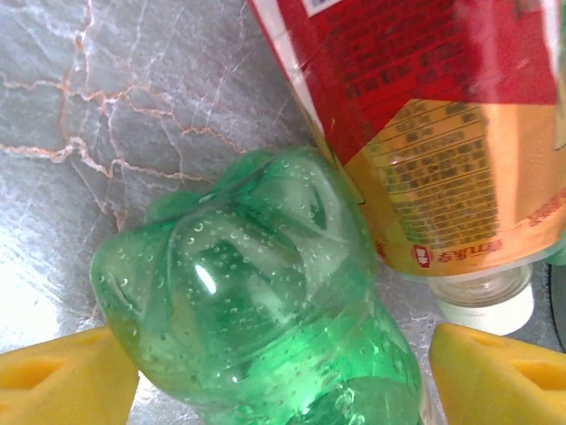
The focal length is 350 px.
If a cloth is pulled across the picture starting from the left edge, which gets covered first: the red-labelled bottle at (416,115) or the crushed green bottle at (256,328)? the crushed green bottle
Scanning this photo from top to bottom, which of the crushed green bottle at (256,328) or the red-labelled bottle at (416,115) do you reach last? the crushed green bottle
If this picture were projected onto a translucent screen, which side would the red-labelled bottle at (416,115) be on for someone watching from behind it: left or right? left
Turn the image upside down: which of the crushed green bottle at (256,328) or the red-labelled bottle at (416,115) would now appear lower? the red-labelled bottle
